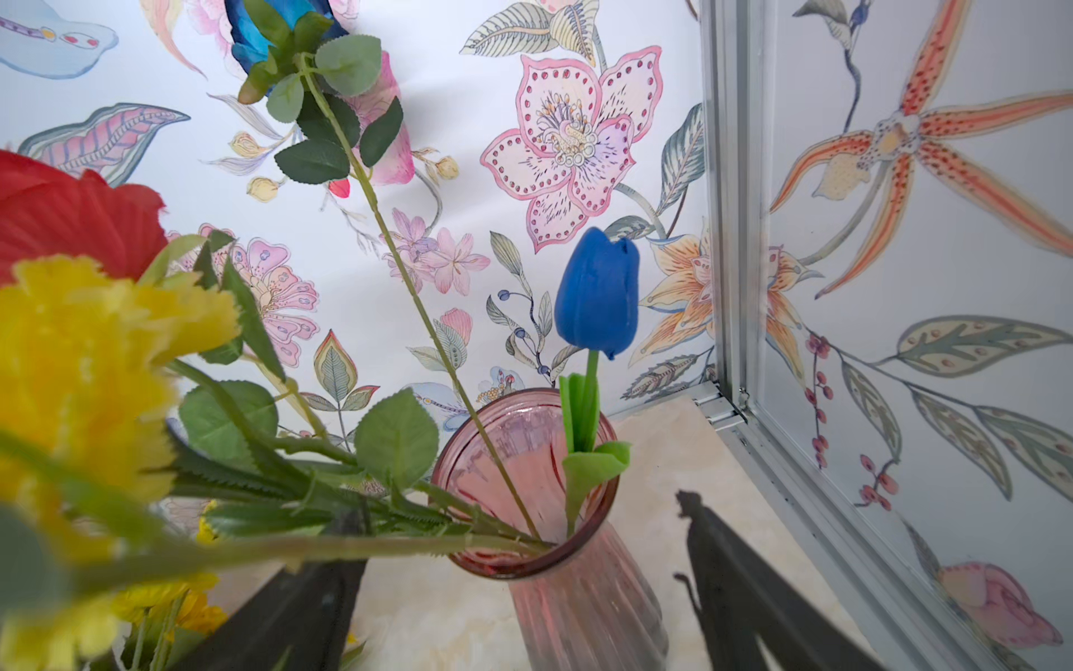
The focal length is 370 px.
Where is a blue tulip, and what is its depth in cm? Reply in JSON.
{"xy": [598, 289], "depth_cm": 13.5}
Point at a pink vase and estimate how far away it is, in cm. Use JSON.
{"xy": [587, 606], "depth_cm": 20.3}
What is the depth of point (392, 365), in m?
0.416
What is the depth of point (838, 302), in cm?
30.1
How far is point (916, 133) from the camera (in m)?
0.211
